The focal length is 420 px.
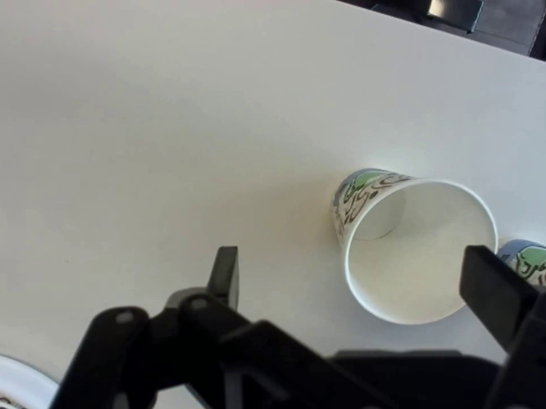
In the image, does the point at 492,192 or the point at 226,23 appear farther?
the point at 492,192

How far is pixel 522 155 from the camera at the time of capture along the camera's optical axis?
33.2cm

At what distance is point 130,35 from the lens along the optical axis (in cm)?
29.6

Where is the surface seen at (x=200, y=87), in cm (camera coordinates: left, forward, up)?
(5.3, 30.7, 8.6)

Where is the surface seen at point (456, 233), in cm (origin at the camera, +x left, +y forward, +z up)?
(-11.8, 26.7, -1.8)

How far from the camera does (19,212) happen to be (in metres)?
0.32

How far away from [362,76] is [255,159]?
0.10 metres

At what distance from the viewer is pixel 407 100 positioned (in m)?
0.32

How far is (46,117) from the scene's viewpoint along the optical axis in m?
0.31

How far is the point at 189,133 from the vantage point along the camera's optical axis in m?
0.32

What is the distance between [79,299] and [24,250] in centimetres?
5.9

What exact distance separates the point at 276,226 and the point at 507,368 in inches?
10.28

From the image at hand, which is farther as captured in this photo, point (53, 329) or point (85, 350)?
point (53, 329)

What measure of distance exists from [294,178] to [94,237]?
165mm

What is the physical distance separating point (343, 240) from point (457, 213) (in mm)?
76

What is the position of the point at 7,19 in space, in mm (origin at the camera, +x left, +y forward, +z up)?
(184, 289, 129)

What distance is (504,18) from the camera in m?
1.12

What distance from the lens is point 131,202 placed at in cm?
32.6

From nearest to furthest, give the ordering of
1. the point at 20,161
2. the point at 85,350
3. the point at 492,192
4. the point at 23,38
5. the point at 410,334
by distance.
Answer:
the point at 85,350 → the point at 23,38 → the point at 20,161 → the point at 492,192 → the point at 410,334

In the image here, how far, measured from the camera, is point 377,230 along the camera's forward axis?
34.3 cm

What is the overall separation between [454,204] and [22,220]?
0.31 m

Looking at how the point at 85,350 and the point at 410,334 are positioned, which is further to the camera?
the point at 410,334

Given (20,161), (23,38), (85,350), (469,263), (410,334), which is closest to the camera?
(85,350)
